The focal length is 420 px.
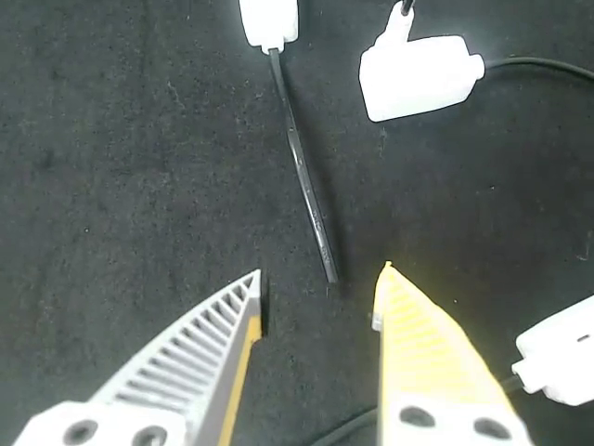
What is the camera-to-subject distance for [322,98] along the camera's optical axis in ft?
0.704

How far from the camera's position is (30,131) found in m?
0.228

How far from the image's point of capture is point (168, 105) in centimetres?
22.3

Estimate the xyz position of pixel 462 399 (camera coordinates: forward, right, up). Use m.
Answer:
(0.079, 0.033, -0.034)

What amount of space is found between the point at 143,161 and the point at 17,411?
12.7cm

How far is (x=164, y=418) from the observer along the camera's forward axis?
7.2 cm

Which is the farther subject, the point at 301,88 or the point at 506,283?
the point at 301,88

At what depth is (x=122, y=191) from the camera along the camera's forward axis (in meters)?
0.212

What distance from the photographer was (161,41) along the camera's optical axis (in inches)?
9.25

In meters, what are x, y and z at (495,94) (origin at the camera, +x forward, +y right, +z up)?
(0.206, 0.101, 0.060)

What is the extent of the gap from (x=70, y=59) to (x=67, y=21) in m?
0.027

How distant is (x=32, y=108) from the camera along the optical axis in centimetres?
23.2

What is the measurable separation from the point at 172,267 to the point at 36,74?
0.140m

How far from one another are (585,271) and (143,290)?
7.70 inches

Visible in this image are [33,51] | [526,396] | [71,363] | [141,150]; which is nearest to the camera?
[526,396]

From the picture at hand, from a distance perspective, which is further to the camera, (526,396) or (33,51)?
(33,51)

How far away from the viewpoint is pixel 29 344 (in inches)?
7.70

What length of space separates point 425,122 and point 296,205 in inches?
2.95

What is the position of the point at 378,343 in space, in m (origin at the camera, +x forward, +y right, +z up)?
(0.181, 0.039, -0.054)

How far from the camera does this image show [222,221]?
20.2cm

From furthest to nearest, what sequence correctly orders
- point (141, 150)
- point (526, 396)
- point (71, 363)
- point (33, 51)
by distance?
1. point (33, 51)
2. point (141, 150)
3. point (71, 363)
4. point (526, 396)

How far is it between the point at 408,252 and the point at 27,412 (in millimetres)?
185
